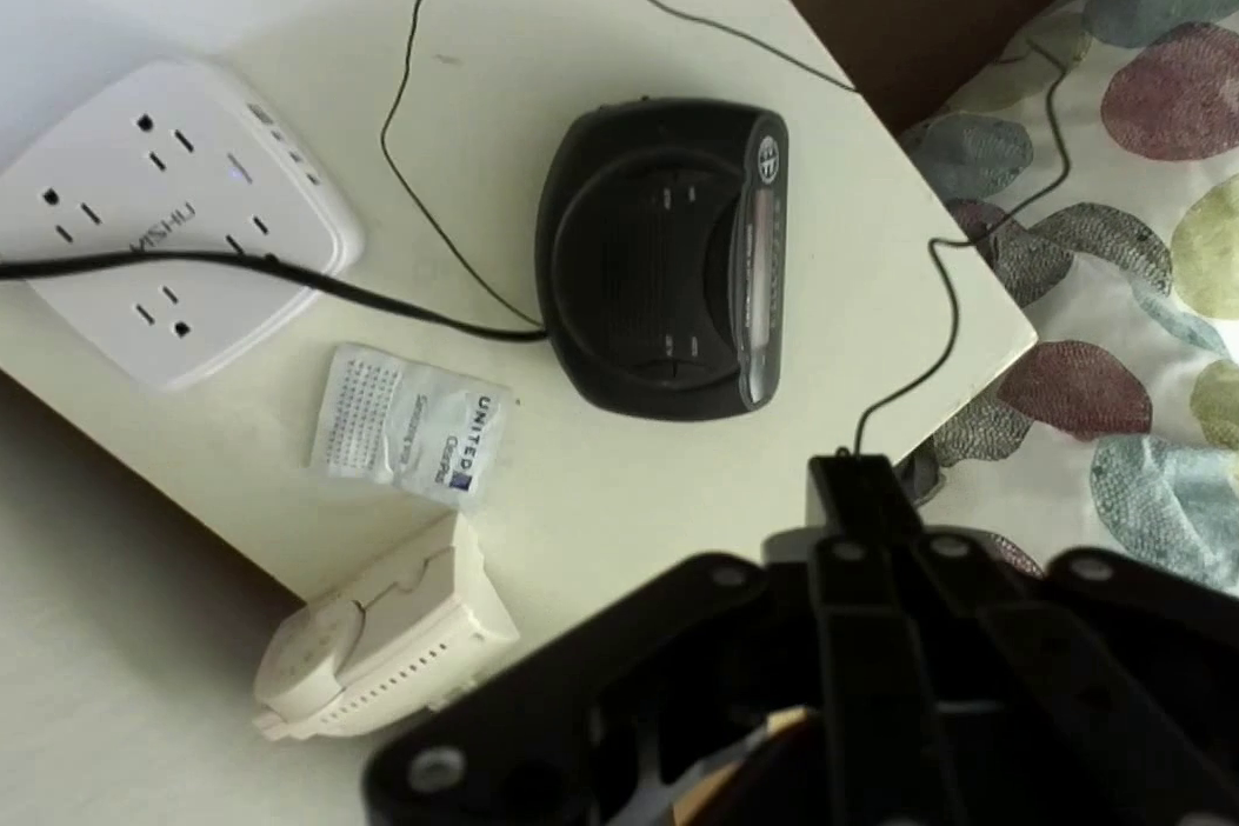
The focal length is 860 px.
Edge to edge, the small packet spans 3.1 inches.
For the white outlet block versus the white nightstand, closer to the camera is the white outlet block.
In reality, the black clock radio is 4.2 inches wide.
